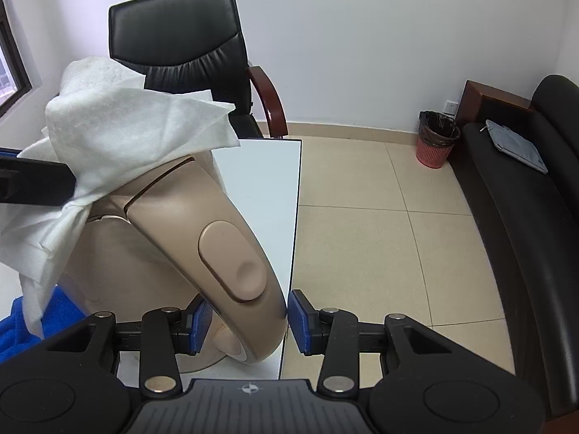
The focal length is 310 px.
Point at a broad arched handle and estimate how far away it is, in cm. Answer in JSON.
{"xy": [211, 239], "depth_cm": 12.2}
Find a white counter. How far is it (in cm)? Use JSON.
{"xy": [264, 173], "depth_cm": 46.9}
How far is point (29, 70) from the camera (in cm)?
128.6
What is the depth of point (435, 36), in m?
1.136
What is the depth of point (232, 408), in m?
0.052
